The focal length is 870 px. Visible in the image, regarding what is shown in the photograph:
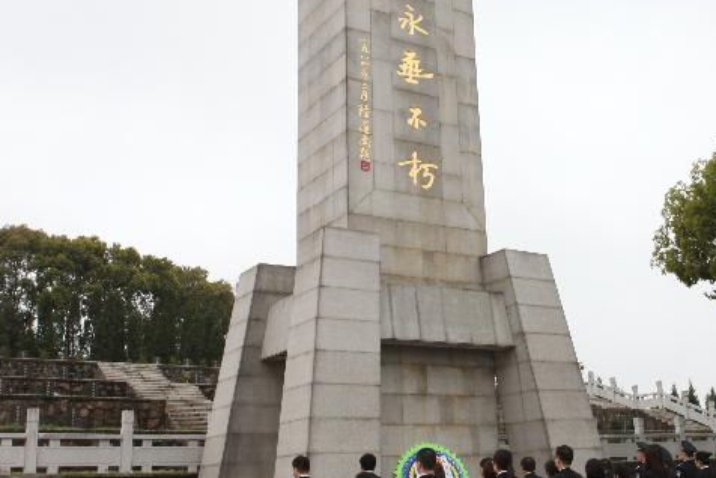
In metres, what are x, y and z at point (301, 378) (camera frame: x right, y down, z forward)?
(-0.74, 1.87, 11.88)

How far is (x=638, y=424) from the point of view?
20052 millimetres

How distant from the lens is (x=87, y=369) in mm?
30986

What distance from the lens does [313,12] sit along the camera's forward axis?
1505 cm

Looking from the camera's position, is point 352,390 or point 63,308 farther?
point 63,308

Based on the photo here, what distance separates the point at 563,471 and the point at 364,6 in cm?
901

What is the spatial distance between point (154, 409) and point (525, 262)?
1309 cm

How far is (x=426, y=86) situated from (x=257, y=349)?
5099mm

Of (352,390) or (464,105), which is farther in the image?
(464,105)

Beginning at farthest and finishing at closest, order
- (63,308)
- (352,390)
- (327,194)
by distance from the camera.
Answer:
(63,308) > (327,194) > (352,390)

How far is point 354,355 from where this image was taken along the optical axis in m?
11.9

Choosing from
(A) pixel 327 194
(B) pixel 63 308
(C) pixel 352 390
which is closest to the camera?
(C) pixel 352 390

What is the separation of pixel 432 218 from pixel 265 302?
3.06m

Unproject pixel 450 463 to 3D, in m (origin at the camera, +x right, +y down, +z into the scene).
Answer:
(1.33, 3.20, 12.36)

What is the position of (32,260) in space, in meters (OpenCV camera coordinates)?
(-17.32, 1.14, 48.67)

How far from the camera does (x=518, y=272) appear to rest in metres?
13.7

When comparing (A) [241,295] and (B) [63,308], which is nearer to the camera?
(A) [241,295]

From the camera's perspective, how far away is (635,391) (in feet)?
84.3

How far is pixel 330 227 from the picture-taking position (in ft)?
41.3

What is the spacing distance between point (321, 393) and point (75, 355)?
38.5 metres

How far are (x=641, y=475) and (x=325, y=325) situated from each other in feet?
16.1

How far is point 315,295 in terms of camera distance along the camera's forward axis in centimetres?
1214

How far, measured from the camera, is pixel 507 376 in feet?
44.2
